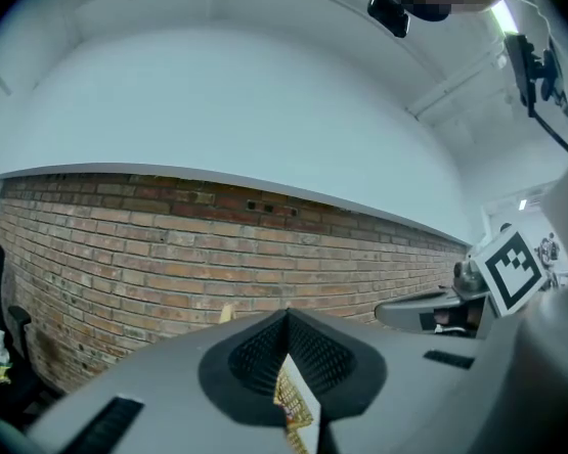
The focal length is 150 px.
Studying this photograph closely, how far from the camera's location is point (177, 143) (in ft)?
1.49

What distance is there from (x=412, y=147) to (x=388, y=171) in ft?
2.04

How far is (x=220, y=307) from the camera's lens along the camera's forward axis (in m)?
0.53

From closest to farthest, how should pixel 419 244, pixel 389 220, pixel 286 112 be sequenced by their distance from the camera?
pixel 286 112
pixel 389 220
pixel 419 244

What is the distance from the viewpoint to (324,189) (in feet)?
2.00

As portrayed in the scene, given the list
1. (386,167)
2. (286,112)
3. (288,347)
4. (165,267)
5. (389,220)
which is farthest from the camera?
(389,220)

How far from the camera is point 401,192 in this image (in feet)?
2.63

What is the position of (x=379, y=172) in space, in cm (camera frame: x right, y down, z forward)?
(52.4, -30.7, 75.5)

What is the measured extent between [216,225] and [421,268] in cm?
148.9

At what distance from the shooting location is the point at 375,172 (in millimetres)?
741

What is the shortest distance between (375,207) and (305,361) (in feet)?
2.54

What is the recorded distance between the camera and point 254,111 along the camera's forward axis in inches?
22.44

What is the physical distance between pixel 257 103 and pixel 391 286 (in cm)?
126.1

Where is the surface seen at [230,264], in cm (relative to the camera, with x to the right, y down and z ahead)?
(-20.9, 14.6, 58.0)

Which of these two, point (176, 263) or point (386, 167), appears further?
point (386, 167)

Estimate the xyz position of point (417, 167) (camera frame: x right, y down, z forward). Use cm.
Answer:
(104.5, -48.5, 95.9)

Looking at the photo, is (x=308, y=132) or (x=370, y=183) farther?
(x=370, y=183)

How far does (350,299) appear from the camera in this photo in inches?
28.43

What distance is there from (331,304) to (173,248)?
0.73 m

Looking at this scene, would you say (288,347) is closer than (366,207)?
Yes

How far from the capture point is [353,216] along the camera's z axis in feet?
2.69

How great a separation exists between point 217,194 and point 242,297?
0.43 meters

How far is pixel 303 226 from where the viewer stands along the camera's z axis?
0.71 metres
